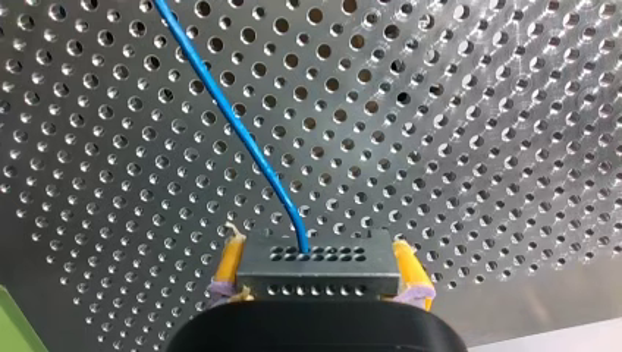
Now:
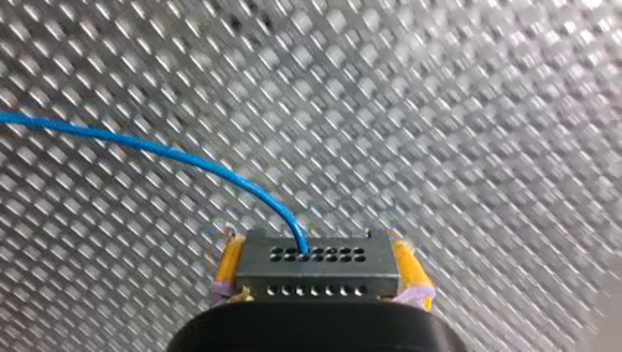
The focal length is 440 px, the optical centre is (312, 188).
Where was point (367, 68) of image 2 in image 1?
out of view
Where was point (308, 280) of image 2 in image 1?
moved
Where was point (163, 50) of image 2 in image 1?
out of view
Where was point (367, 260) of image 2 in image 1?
moved
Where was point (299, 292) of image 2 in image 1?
moved
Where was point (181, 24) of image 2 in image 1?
out of view
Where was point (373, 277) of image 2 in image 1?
moved
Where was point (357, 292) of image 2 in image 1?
moved
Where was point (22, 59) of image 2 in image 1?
out of view
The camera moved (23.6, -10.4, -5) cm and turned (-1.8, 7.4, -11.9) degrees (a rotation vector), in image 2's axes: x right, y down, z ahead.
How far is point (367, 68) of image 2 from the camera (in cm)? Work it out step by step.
Same point in image 1: out of view, so can't triangulate
Depth by eye ≈ 26.7 cm
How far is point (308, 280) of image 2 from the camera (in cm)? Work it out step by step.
Same point in image 1: it moved, so can't triangulate
Depth by eye ≈ 11.9 cm
